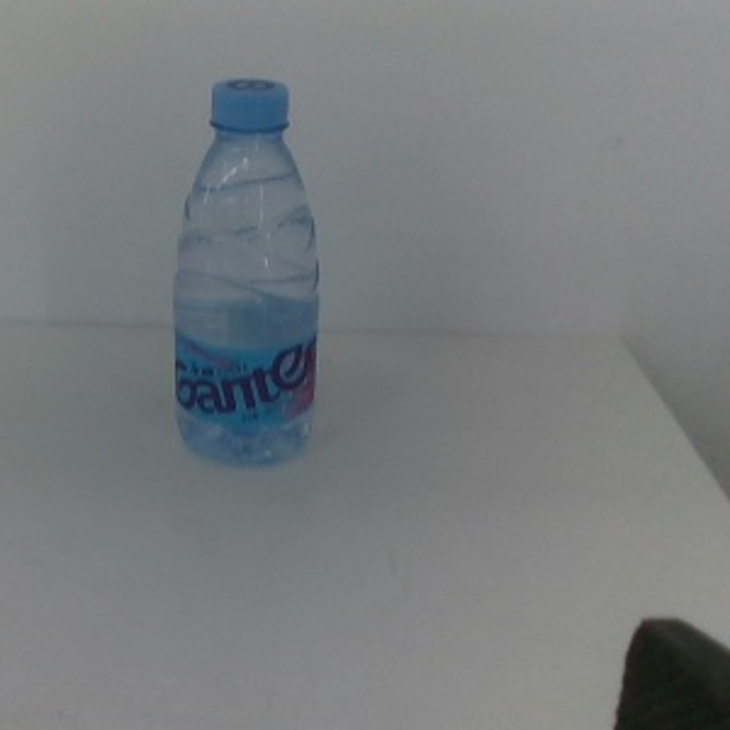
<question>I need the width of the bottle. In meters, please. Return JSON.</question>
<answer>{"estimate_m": 0.063}</answer>
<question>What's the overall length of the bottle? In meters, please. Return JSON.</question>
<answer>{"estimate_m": 0.169}</answer>
